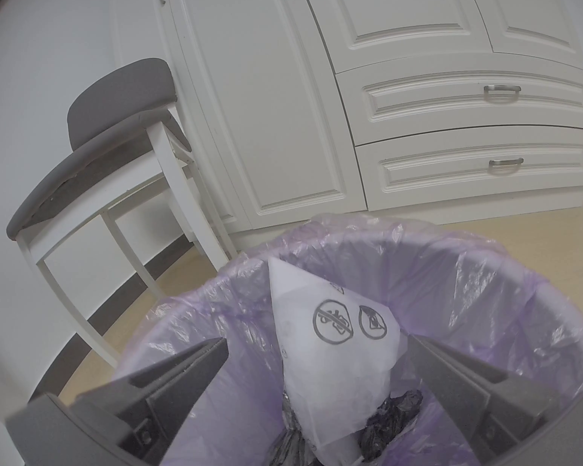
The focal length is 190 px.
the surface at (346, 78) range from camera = 0.375 meters
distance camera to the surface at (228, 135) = 0.551 meters
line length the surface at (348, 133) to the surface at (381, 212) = 0.236 meters
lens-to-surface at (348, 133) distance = 0.440 meters
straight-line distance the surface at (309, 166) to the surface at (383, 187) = 0.206 meters
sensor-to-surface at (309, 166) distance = 0.522 meters
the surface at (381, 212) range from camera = 0.521 meters
